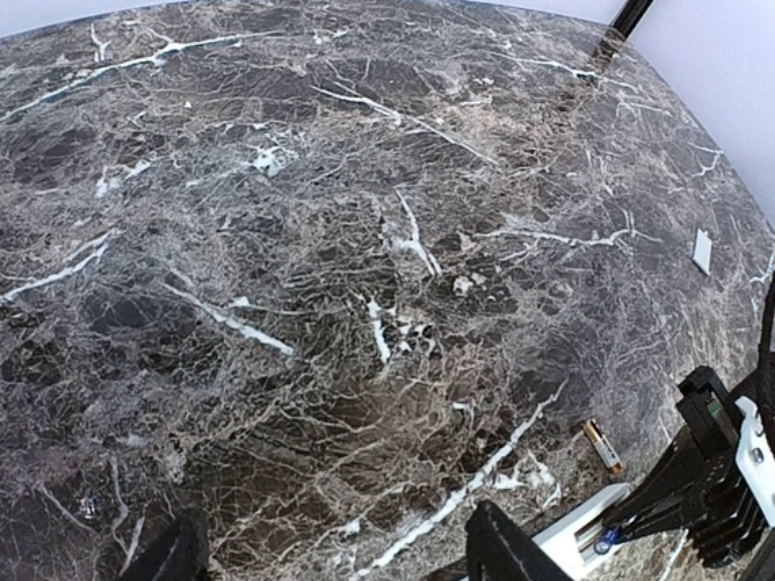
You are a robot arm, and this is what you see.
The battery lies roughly 9.7 inches from the fingertips.
